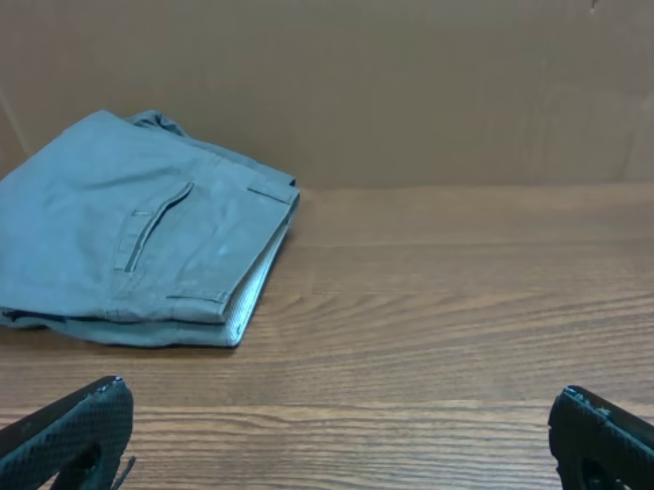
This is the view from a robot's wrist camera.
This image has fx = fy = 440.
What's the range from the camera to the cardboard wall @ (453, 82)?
about 0.533 m
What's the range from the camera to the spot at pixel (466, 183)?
about 0.601 m
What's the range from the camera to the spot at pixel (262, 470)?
about 0.259 m
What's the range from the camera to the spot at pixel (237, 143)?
about 0.584 m
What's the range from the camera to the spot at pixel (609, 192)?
about 0.566 m
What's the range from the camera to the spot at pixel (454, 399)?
about 0.295 m
